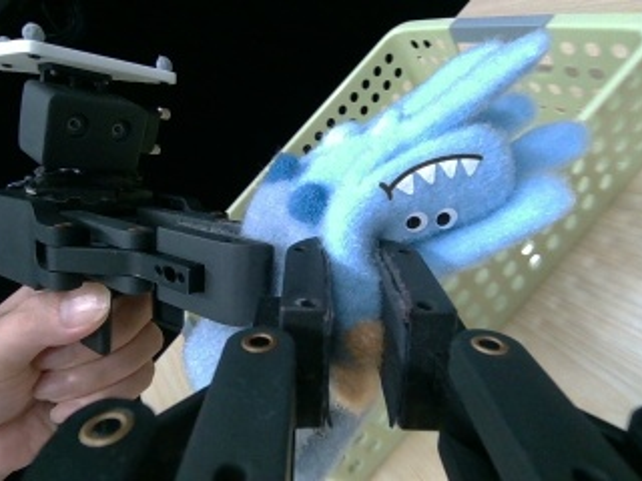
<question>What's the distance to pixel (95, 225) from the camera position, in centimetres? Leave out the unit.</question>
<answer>13.6</answer>
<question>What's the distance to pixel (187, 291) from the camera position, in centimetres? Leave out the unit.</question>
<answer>12.1</answer>
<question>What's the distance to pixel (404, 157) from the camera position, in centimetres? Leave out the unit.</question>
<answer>9.0</answer>
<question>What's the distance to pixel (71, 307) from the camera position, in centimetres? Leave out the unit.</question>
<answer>14.1</answer>
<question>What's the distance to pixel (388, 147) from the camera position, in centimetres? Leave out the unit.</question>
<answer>9.4</answer>
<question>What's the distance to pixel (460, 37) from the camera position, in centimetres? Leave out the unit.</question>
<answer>31.8</answer>
